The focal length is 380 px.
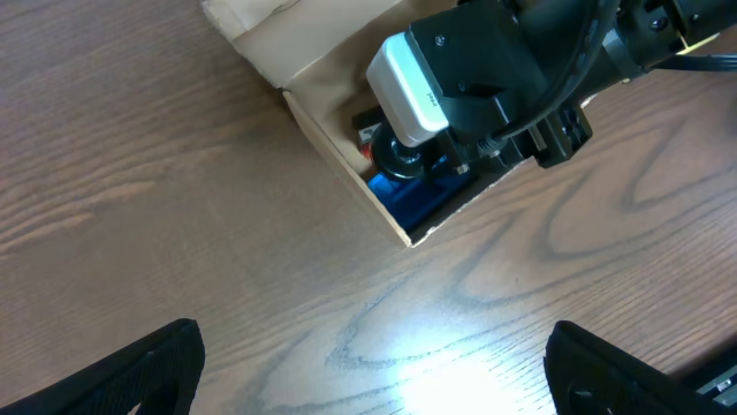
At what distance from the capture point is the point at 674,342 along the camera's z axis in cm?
34.5

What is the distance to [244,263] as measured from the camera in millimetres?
335

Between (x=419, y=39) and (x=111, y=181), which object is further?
(x=111, y=181)

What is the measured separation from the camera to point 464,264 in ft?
1.127

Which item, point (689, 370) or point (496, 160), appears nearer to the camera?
point (496, 160)

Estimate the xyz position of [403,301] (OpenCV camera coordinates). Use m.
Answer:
(0.029, 0.084, 0.338)

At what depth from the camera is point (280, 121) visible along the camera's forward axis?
0.349m

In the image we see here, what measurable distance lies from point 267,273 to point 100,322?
5.95 inches

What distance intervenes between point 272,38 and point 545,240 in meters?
0.289

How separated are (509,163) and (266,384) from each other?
0.275 m

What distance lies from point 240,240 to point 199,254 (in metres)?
0.038

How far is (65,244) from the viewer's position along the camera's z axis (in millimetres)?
330

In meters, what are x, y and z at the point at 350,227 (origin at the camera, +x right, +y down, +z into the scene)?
(-0.019, 0.017, 0.342)

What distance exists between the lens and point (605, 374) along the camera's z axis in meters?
0.072

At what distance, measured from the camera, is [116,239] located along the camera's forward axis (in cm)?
33.3

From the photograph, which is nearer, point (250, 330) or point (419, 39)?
point (419, 39)

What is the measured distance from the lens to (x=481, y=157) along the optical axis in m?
0.200
